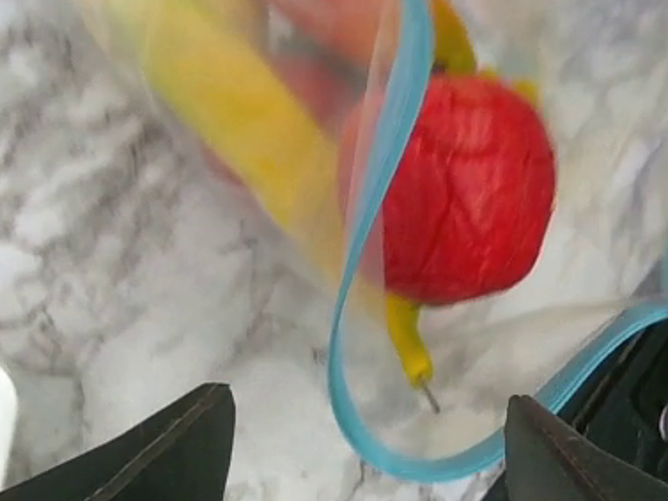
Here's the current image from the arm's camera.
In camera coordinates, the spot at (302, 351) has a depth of 35.9 cm.
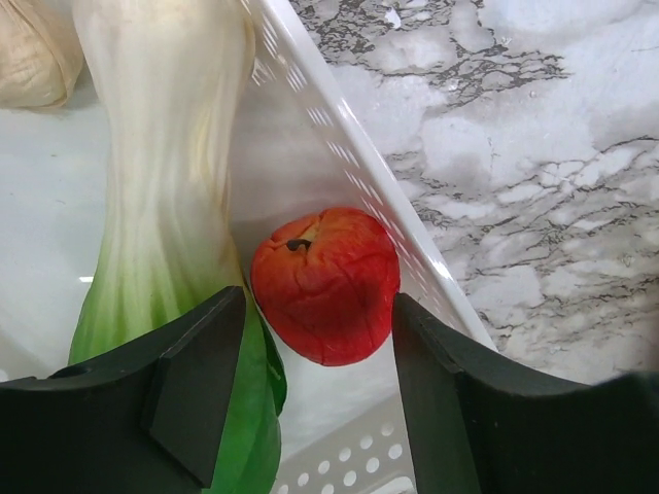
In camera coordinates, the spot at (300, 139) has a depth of 19.2 cm.
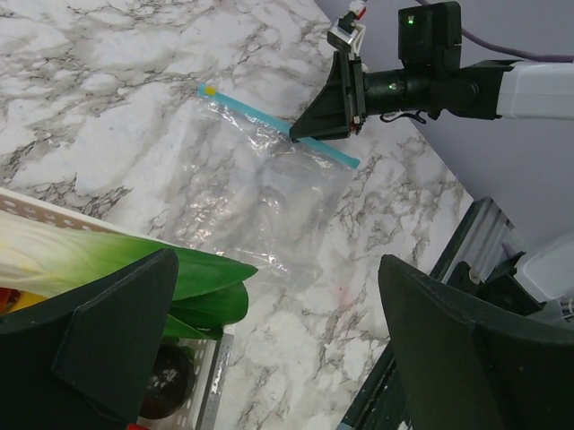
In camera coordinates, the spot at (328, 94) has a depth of 46.2 cm.
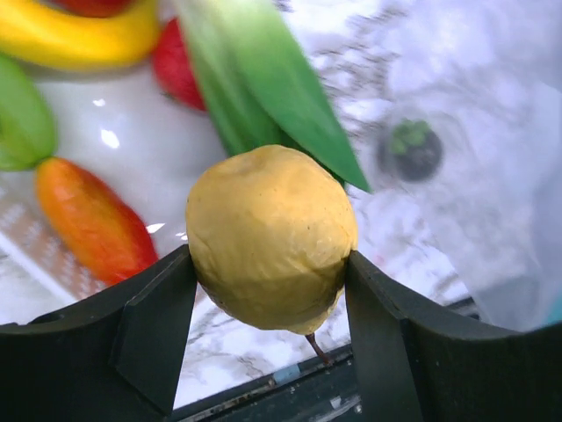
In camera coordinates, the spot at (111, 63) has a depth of 21.6 cm.
